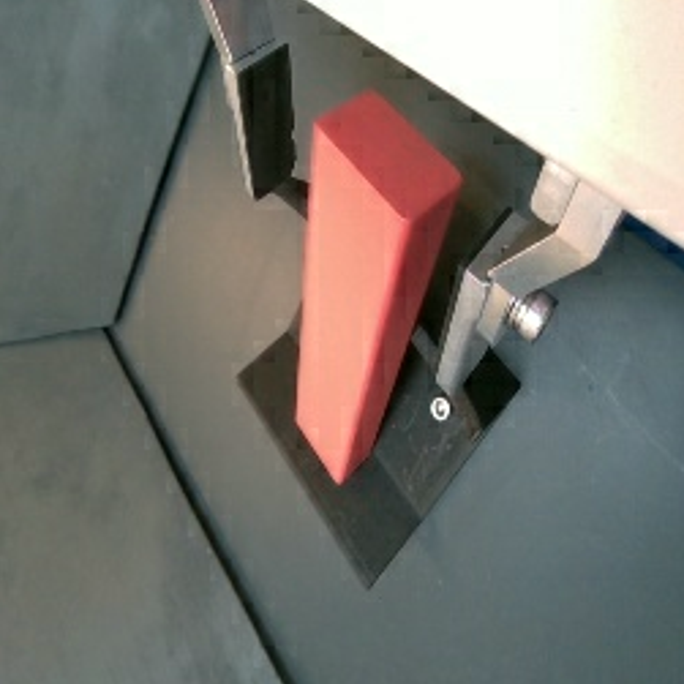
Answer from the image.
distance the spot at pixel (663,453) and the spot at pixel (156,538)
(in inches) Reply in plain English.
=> distance from the spot at pixel (663,453) to the spot at pixel (156,538) is roughly 12.8in
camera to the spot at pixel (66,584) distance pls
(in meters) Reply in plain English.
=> Looking through the camera, the spot at pixel (66,584) is about 0.315m away.
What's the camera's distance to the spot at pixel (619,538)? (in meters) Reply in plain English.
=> From the lens, the spot at pixel (619,538) is about 0.192m away.
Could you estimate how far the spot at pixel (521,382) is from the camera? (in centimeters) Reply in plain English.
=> Relative to the camera, the spot at pixel (521,382) sits at a depth of 20.9cm.
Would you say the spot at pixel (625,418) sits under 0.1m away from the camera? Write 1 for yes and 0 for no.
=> 0
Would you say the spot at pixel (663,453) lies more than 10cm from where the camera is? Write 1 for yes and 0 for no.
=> 1
